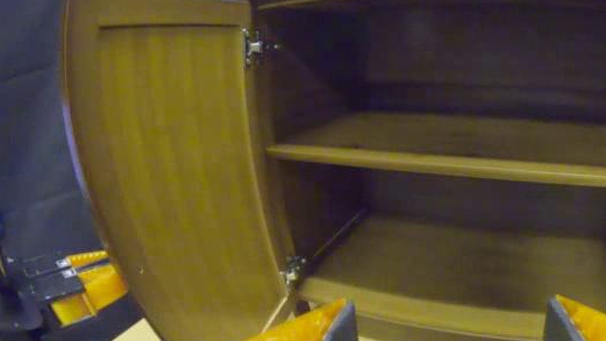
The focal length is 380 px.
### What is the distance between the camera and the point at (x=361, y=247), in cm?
Roughly 73.4 cm.

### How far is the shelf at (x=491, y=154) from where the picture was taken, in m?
Its depth is about 0.394 m.

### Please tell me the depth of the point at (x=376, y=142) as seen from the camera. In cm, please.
About 49.8 cm from the camera.

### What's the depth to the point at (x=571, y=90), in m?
That's 0.523 m.

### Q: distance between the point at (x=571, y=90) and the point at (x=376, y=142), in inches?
Around 15.5 in.

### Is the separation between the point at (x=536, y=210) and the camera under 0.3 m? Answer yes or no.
No

